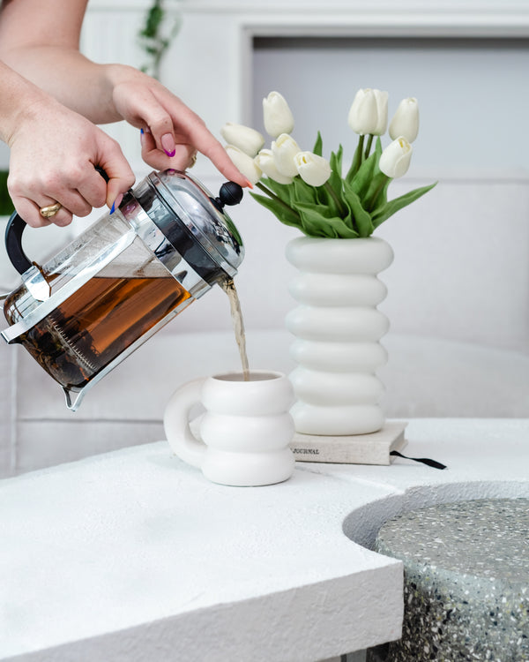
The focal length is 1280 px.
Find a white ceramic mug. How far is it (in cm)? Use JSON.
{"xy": [234, 427], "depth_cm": 119.8}
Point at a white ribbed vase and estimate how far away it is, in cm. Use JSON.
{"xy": [337, 334], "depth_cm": 133.4}
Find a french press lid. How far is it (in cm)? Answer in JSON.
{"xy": [195, 221], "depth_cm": 115.1}
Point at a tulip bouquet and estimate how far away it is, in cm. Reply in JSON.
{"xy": [323, 177], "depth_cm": 126.9}
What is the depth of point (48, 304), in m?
1.172
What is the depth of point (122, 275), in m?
1.179
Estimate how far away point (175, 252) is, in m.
1.157
